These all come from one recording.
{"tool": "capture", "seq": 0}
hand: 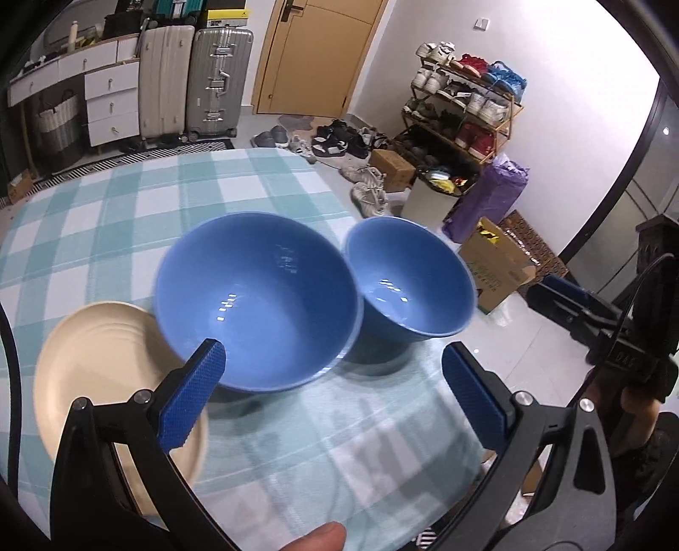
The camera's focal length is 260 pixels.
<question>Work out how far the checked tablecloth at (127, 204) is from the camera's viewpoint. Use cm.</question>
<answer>about 38.3 cm</answer>
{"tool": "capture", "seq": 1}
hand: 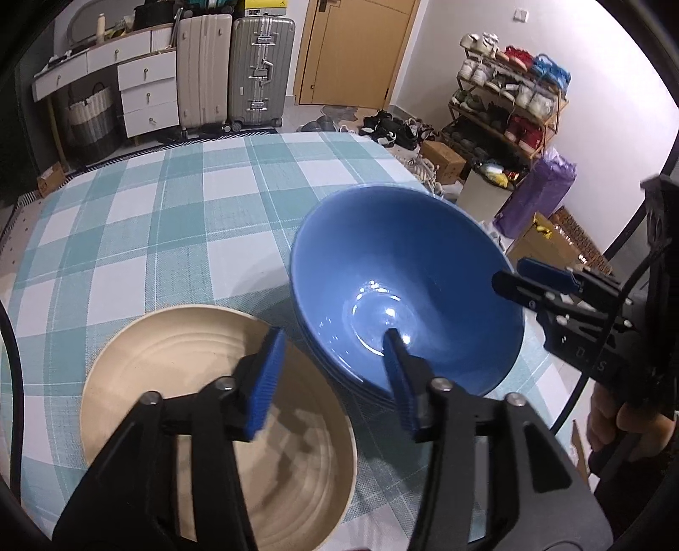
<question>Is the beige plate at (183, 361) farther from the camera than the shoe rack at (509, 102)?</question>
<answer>no</answer>
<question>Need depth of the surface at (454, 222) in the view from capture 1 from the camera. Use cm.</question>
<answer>about 22.5 cm</answer>
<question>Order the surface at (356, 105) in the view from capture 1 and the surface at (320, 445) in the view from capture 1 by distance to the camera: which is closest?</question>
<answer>the surface at (320, 445) in the view from capture 1</answer>
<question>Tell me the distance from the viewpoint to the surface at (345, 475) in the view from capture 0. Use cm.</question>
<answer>about 23.4 cm</answer>
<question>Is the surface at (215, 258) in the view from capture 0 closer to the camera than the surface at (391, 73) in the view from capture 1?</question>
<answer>yes</answer>
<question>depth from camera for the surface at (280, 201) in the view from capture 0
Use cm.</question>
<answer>about 50.5 cm</answer>
